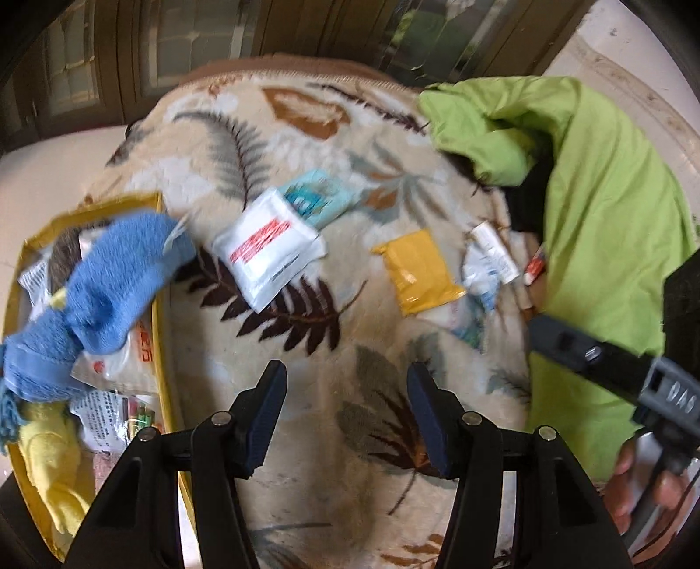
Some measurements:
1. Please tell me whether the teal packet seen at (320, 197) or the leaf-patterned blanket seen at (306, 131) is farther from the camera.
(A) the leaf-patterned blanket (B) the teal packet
A
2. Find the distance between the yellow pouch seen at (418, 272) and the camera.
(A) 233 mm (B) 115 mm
A
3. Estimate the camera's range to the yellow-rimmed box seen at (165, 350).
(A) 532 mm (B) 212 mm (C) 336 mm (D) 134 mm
D
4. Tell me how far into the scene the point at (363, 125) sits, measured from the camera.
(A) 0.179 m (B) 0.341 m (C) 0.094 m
B
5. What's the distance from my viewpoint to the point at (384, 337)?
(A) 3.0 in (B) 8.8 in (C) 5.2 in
B
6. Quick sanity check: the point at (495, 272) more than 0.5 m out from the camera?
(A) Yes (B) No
B
